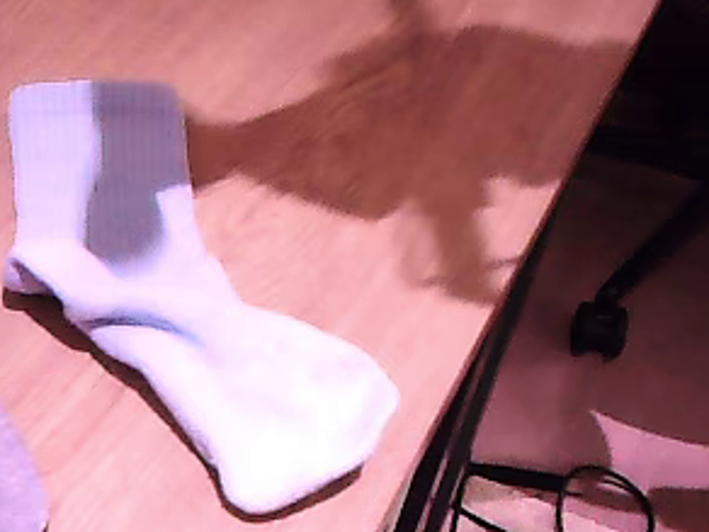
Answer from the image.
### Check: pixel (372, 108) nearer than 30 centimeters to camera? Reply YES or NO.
NO.

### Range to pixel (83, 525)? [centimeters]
About 30.7 centimeters.

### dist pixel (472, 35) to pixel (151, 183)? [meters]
About 0.199 meters.

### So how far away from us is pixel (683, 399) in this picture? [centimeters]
About 149.1 centimeters.

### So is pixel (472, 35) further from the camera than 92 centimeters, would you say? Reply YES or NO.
NO.

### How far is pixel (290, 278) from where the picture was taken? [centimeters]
About 40.2 centimeters.

